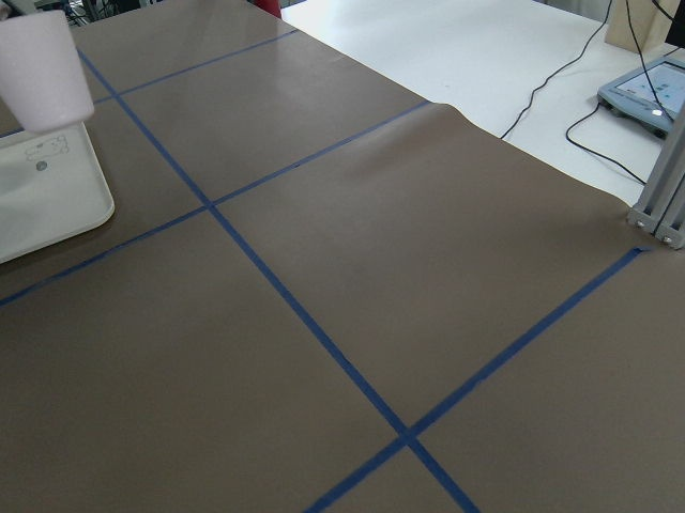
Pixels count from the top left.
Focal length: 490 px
Please give distance of point <146, 255> from point <627, 196>.
a: 39.5 cm
b: 71.8 cm
=> b
Tell me how far into the scene point <203, 331> sits, measured from the camera.
a: 52.3 cm
b: 89.8 cm
=> a
Estimate the distance between the camera and point <146, 255>.
a: 122.6 cm
b: 497.1 cm
c: 60.9 cm
d: 246.9 cm
=> c
Which lies at the greater depth: point <520, 429> or point <401, 337>?
a: point <520, 429>
b: point <401, 337>
=> b
Does point <43, 70> appear deeper in the image than point <627, 196>?
a: Yes
b: No
=> b
For this image, determine the depth of point <424, 471>.
a: 40.8 cm
b: 22.6 cm
c: 132.3 cm
d: 73.5 cm
=> a
